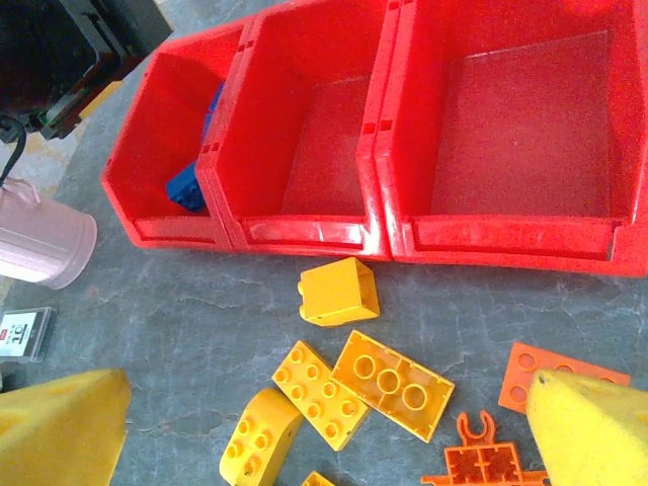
Which side of the pink cup would you tap to send it away from the middle of the picture, left or right?
1. left
2. right
2
To make 'the small white card seen at (22, 334) is ___ the camera than the yellow block seen at (338, 291)' false, which would you put in the blank, closer to or farther from?
1. farther from
2. closer to
2
Compared with the pink cup, does the yellow block seen at (338, 291) need the focus ring turned more toward infinity?
1. yes
2. no
2
Which way should the wrist camera pan, left or right, to bring the pink cup to the middle of the image?
1. right
2. left
2
